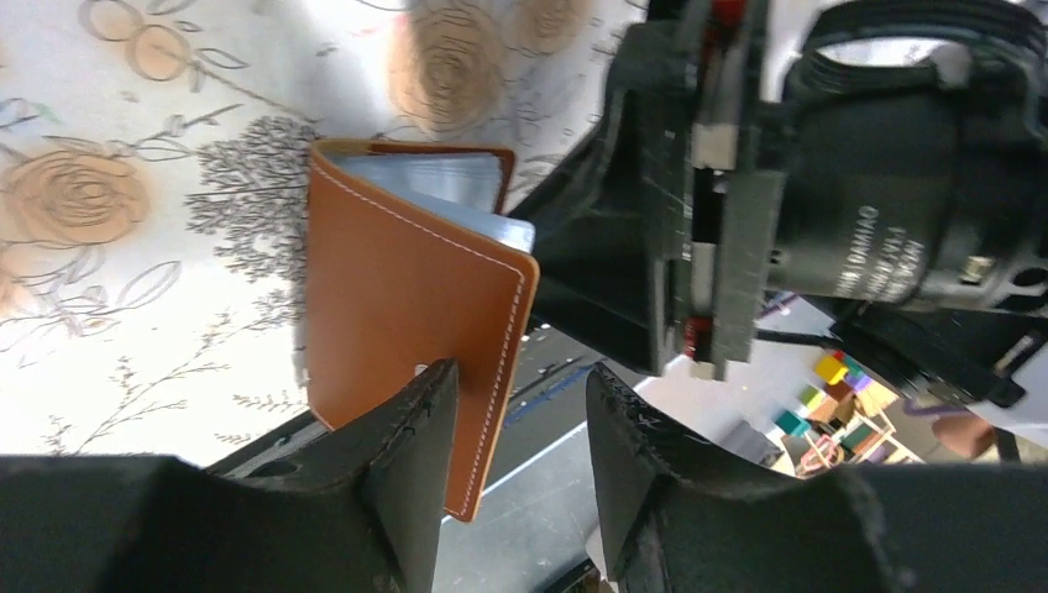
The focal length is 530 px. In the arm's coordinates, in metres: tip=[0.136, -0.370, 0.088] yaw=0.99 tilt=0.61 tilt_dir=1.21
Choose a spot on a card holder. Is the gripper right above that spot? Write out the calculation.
Card holder: pixel (420, 289)
Where the gripper would land: (402, 236)
Error right in the image ≈ -0.015 m (as if seen from straight overhead; perspective puts the point's pixel right of the landing spot)
Error up in the image ≈ 0.017 m (as if seen from straight overhead; perspective puts the point's pixel below the landing spot)
Image right, in the arm's axes = (cos(yaw), sin(yaw)) = (cos(0.99), sin(0.99)) = (0.549, 0.836)
Image up, in the arm's axes = (-sin(yaw), cos(yaw)) = (-0.836, 0.549)
Move = error right × image right + error up × image up = -0.015 × (0.549, 0.836) + 0.017 × (-0.836, 0.549) = (-0.022, -0.003) m
New position = tip + move = (0.136, -0.370) + (-0.022, -0.003) = (0.114, -0.373) m
Distance to move = √((-0.022)² + (-0.003)²) = 0.022 m
Lined up (within 0.02 m)? 0.022 ≥ 0.02, so no
